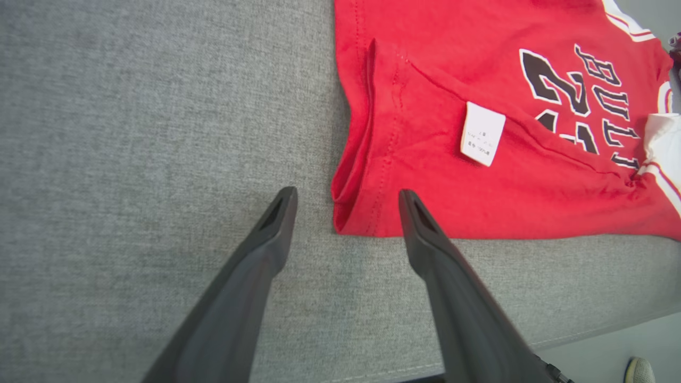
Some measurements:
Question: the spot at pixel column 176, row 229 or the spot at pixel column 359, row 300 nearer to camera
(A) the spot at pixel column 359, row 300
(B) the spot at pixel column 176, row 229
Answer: (B)

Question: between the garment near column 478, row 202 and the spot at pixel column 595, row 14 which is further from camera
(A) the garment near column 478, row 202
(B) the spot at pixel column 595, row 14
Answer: (B)

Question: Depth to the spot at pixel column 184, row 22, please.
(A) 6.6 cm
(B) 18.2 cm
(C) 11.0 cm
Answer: (C)

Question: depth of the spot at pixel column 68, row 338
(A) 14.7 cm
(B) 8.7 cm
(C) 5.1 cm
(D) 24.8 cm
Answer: (B)

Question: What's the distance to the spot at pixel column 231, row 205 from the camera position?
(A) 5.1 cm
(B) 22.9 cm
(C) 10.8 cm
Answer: (C)

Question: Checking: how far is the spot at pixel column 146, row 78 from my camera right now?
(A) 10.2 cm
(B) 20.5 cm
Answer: (A)

